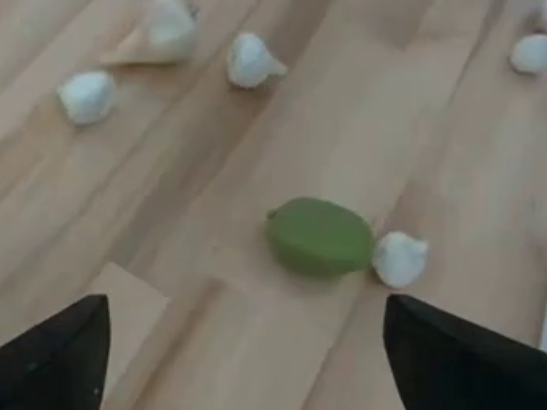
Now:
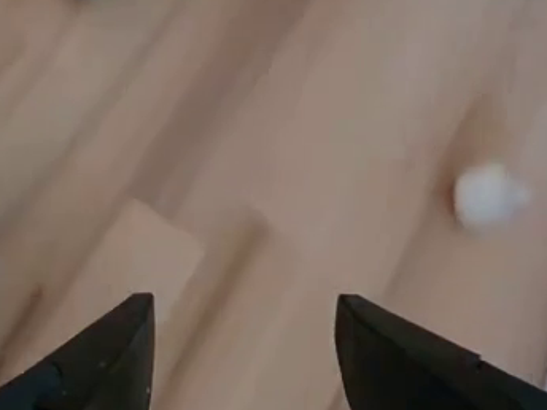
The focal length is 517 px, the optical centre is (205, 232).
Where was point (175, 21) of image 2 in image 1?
[149, 140]
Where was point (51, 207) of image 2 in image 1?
[49, 267]
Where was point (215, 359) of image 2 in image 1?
[176, 391]
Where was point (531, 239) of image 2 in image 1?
[482, 299]
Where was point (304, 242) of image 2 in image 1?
[255, 297]
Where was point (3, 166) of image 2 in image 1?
[17, 238]
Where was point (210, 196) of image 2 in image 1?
[173, 260]
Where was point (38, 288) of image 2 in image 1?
hidden
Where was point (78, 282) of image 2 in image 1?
hidden
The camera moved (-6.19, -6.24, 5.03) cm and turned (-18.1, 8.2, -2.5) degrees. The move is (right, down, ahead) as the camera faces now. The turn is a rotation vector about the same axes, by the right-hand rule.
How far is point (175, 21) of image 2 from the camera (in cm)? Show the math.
Same point in image 1: (149, 140)
Lens distortion: small
Without the rotation = (149, 140) rotated by (18.1, -8.2, 2.5) degrees = (69, -55)
Parallax in x = 69 - 175 = -106 px
Pixels from centre = 69 - 205 = -136 px
Depth = (focal length × move right - pixels from centre × move ahead) / parallax = (517 × (-6.19) - (-136) × 5.03) / (-106) = (-3200.23 - (-684.08)) / (-106) = -2516.15 / (-106) = 23.7 cm
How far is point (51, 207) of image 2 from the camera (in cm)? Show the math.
Same point in image 1: (49, 267)
Lens distortion: small
Without the rotation = (49, 267) rotated by (18.1, -8.2, 2.5) degrees = (-41, 89)
Parallax in y = 89 - 207 = -118 px
Pixels from centre = 89 - 232 = -143 px
Depth = (focal length × move down - pixels from centre × move ahead) / parallax = (517 × (-6.24) - (-143) × 5.03) / (-118) = (-3226.08 - (-719.29)) / (-118) = -2506.79 / (-118) = 21.2 cm
